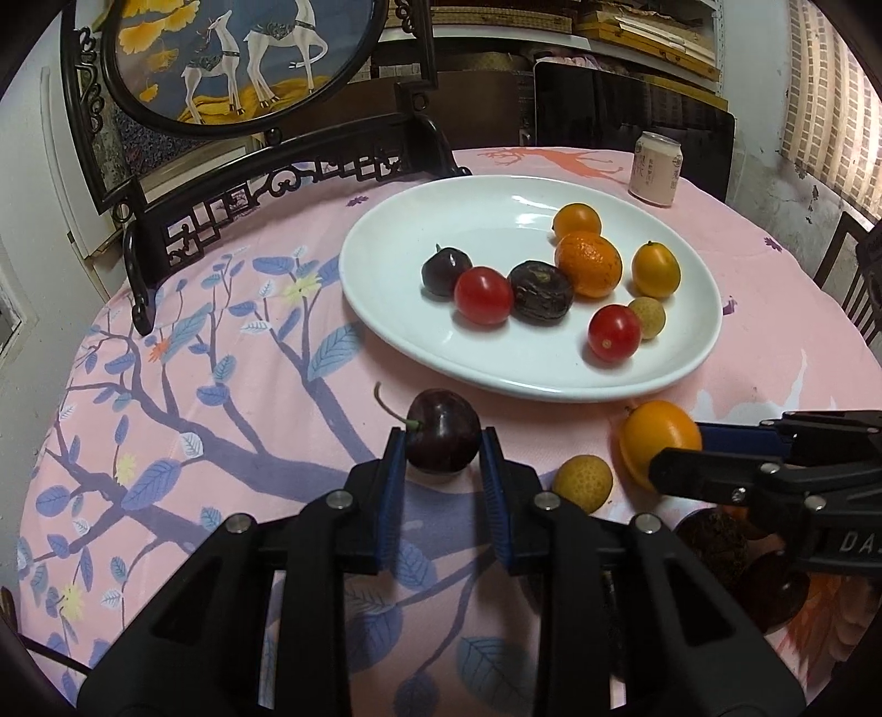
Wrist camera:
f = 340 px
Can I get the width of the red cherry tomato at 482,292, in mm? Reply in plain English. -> To grasp the red cherry tomato at 482,292, the gripper must open about 32 mm.
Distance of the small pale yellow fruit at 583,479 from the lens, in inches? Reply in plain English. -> The small pale yellow fruit at 583,479 is at a depth of 4.4 in.
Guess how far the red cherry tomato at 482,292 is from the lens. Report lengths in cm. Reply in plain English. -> The red cherry tomato at 482,292 has a depth from the camera of 17.1 cm.
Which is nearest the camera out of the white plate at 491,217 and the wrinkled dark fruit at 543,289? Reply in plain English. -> Comparing how far the white plate at 491,217 and the wrinkled dark fruit at 543,289 are from the camera, the nearer is the wrinkled dark fruit.
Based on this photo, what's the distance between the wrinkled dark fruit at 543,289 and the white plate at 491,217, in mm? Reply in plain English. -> Going straight from the wrinkled dark fruit at 543,289 to the white plate at 491,217 covers 135 mm.
